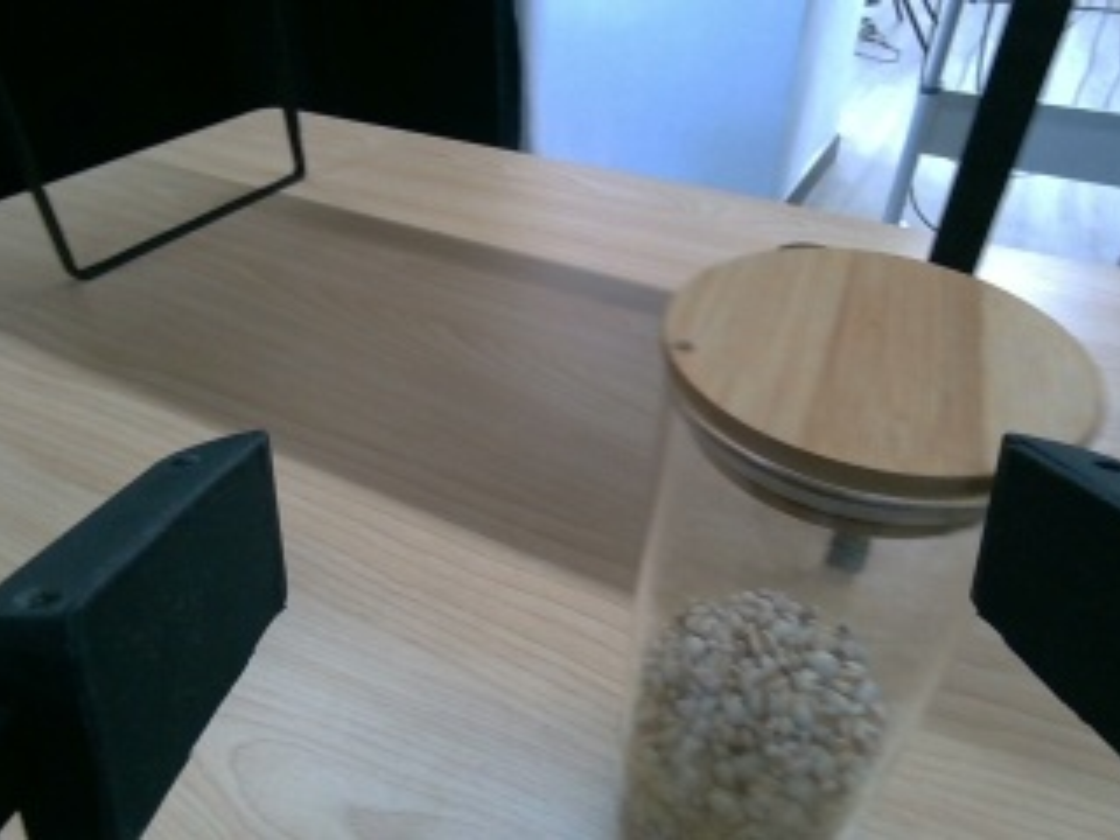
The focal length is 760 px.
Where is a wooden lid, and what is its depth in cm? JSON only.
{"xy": [862, 365], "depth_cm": 11.7}
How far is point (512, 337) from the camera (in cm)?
41.2
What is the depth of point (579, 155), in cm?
200.0
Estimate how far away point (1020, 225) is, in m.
2.005
